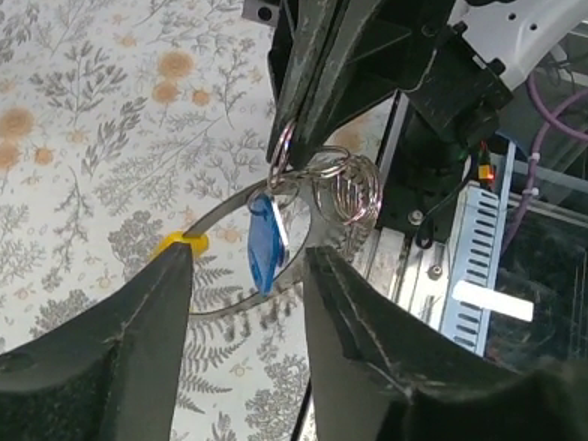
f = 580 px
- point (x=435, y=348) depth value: 8.5 cm
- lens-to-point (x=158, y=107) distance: 61.0 cm
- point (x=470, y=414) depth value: 4.5 cm
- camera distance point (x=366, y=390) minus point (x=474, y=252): -49.0 cm
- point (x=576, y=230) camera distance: 66.8 cm
